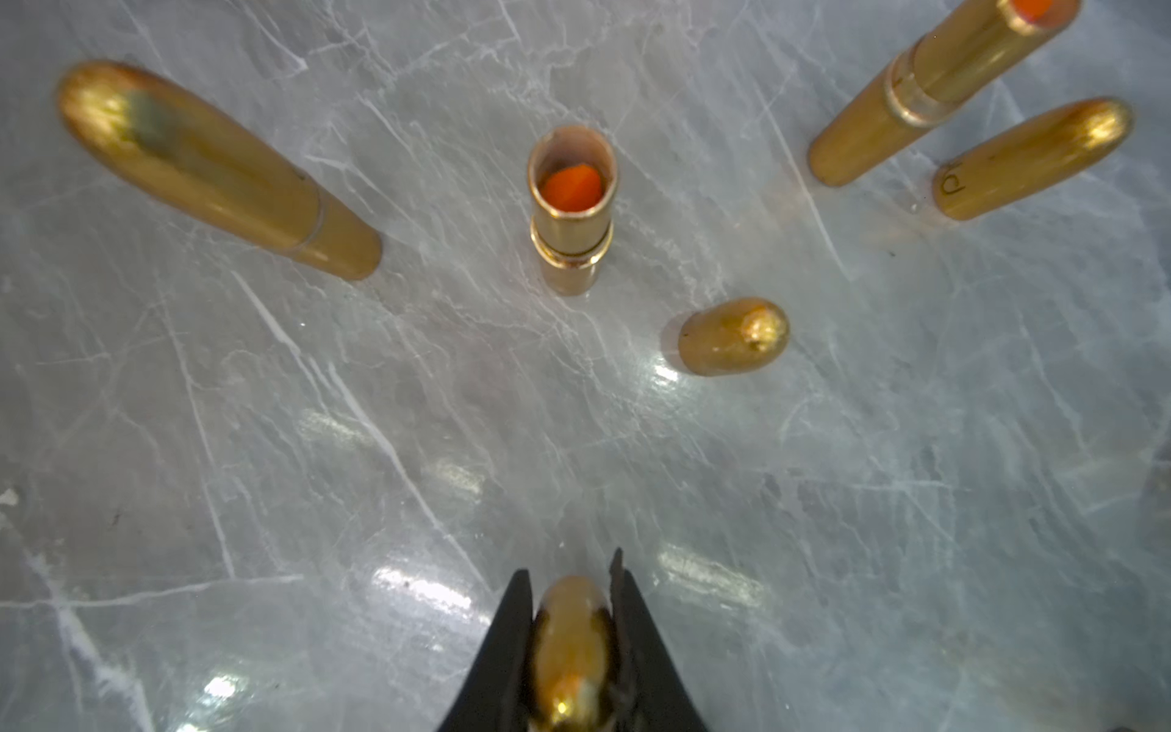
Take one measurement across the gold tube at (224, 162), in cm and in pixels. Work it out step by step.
True size ≈ 1.7 cm
Opposite edges: (193, 216), (245, 129)
Apparent size = √((245 − 193)² + (216 − 129)²) = 101 px
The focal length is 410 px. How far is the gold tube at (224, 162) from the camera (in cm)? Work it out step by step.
Depth = focal length × true size / apparent size = 410 × 1.7 / 101 = 6.9 cm
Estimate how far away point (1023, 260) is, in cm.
13.4
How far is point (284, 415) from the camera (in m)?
0.127
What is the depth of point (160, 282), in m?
0.129
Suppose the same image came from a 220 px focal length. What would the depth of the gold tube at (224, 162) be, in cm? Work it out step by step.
Depth = focal length × true size / apparent size = 220 × 1.7 / 101 = 3.7 cm
